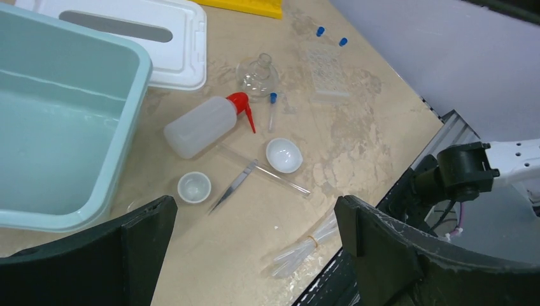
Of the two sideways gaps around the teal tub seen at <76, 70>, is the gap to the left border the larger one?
No.
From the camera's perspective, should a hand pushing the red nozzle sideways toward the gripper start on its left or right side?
Left.
